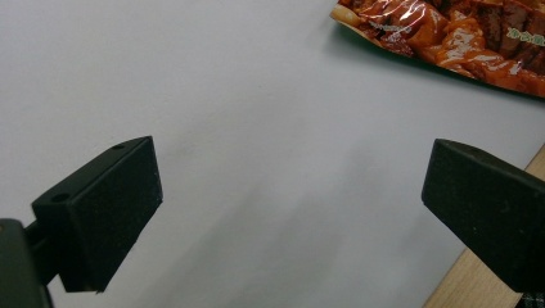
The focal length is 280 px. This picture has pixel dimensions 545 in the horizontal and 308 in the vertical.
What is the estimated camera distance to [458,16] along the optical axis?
0.16m

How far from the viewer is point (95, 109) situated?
164 millimetres

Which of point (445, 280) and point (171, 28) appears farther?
point (171, 28)

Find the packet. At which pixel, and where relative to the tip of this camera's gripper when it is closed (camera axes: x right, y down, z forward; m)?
(450, 39), offset (0.093, -0.073, 0.047)

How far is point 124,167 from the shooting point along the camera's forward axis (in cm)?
7.5

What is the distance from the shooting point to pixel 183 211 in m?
0.13

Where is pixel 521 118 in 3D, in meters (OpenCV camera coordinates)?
(0.134, -0.019, 0.148)

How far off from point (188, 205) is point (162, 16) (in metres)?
0.15

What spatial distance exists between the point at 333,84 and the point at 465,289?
0.387ft

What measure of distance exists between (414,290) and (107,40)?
23.4 centimetres

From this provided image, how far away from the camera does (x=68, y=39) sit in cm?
19.6

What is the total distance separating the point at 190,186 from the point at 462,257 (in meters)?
0.13

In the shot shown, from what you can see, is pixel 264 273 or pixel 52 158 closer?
pixel 264 273

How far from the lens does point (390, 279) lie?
11.6cm

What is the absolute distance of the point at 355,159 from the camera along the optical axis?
14.2cm

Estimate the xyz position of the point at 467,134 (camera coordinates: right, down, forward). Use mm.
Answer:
(103, -10, 145)

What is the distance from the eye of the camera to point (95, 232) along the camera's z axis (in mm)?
64

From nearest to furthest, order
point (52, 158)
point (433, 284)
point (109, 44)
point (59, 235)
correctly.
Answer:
point (59, 235) < point (433, 284) < point (52, 158) < point (109, 44)
